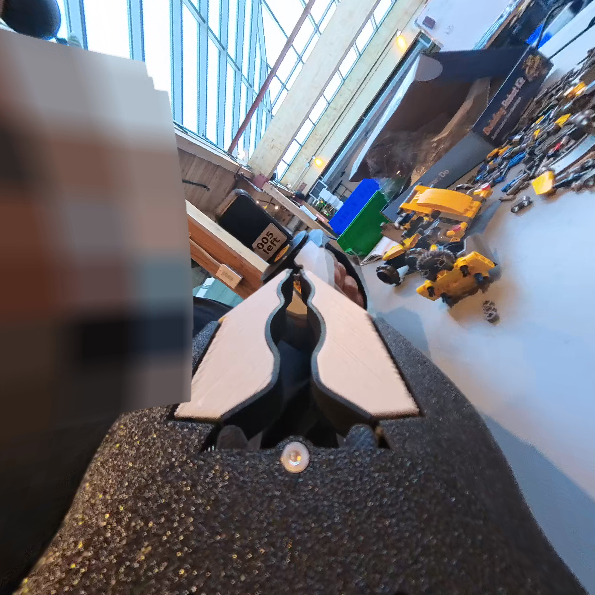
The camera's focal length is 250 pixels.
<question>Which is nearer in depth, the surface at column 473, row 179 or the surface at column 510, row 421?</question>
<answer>the surface at column 510, row 421</answer>
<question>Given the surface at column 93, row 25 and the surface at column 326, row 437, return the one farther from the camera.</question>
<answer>the surface at column 93, row 25</answer>
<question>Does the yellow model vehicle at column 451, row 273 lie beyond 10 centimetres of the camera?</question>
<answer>yes</answer>
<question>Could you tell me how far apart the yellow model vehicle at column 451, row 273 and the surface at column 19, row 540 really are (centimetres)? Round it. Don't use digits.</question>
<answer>thirty-six centimetres</answer>
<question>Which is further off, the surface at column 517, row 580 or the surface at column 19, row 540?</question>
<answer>the surface at column 19, row 540</answer>
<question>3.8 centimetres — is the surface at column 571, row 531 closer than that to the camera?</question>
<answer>no</answer>
